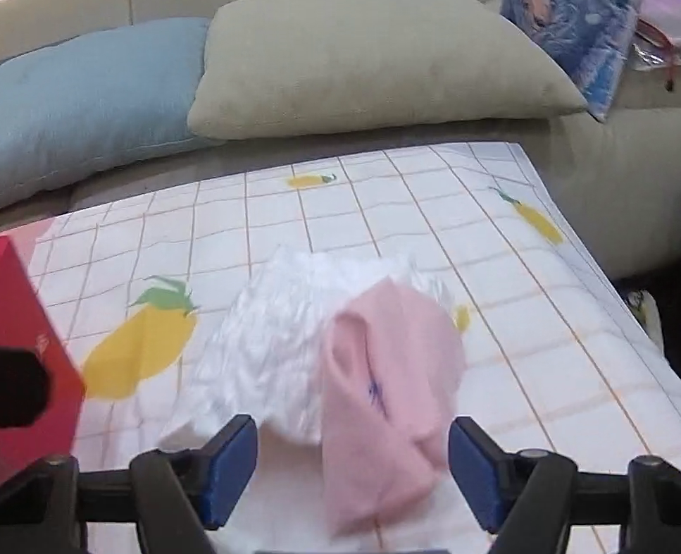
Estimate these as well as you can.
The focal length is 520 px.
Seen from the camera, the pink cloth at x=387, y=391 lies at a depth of 22.6 cm.
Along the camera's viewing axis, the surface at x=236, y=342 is 24.3 cm out.
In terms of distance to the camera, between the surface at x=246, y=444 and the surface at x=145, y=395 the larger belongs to the surface at x=145, y=395.
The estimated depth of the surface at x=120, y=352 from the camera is 34.1 cm.
